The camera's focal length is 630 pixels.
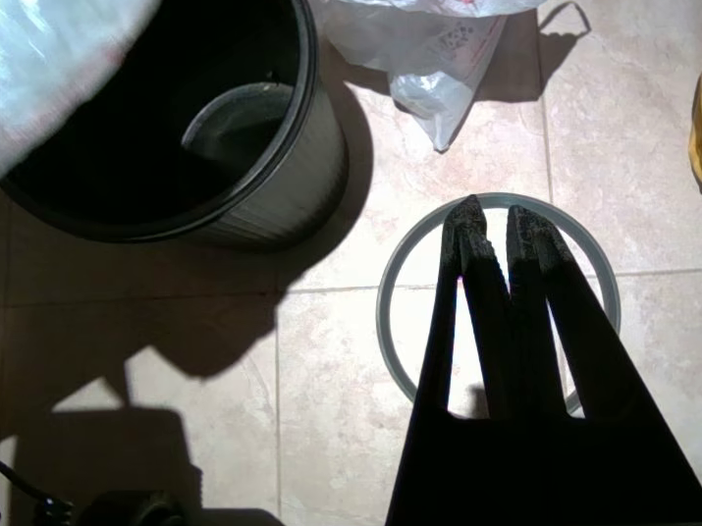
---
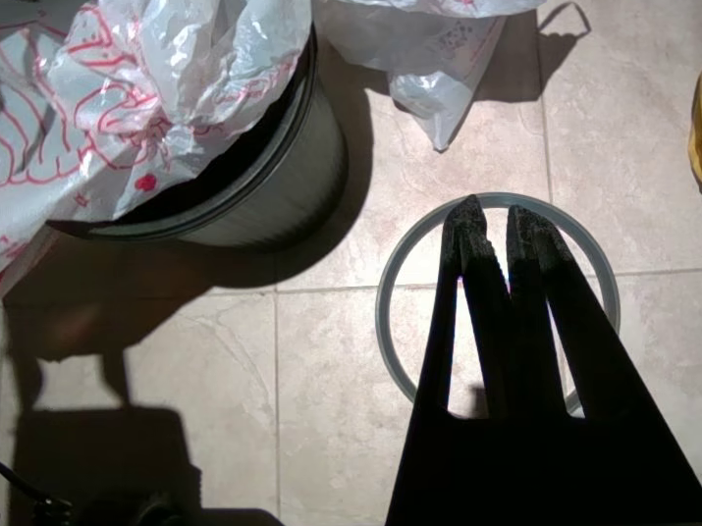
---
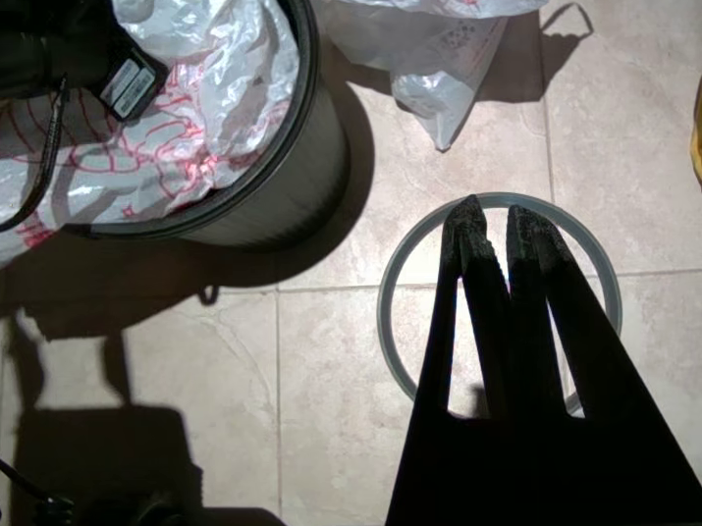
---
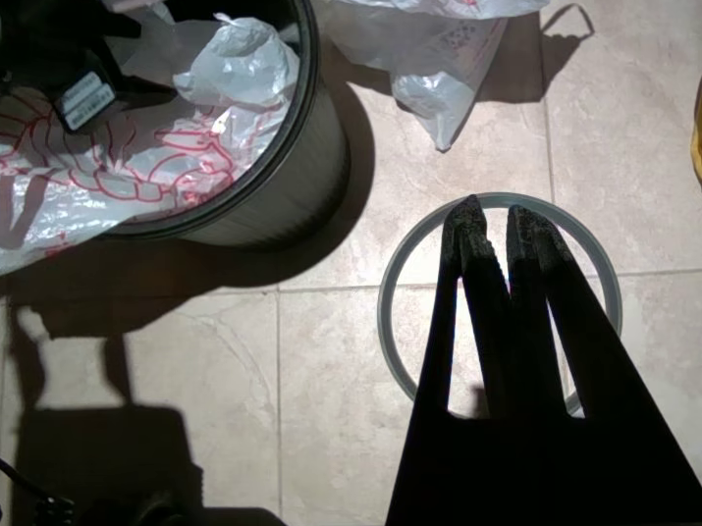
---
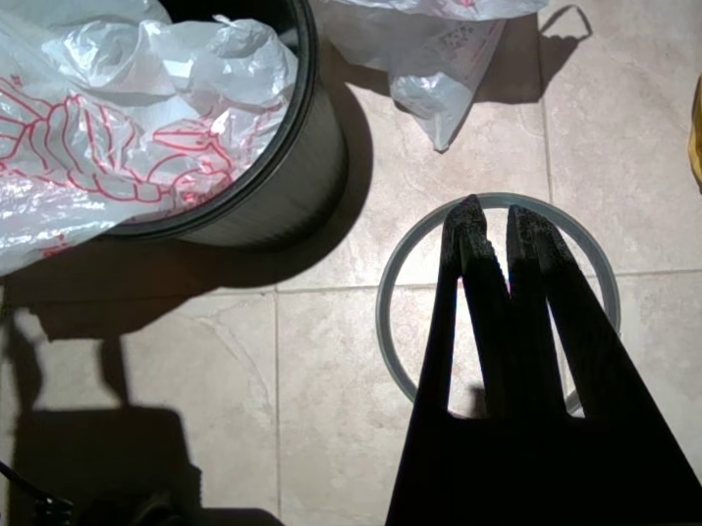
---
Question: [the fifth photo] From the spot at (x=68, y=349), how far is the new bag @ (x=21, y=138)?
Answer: roughly 33.2 cm

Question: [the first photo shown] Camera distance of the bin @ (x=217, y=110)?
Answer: roughly 70.4 cm

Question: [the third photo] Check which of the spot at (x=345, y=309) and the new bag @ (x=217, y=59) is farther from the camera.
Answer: the spot at (x=345, y=309)

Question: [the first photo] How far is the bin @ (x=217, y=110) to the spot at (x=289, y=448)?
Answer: roughly 36.5 cm

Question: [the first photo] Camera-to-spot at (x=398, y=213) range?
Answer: roughly 68.2 cm

